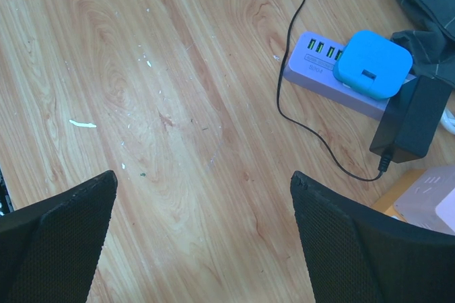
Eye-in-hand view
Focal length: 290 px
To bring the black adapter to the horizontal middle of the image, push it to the left.
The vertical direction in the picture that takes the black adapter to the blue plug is up.
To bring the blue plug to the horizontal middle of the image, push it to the left.
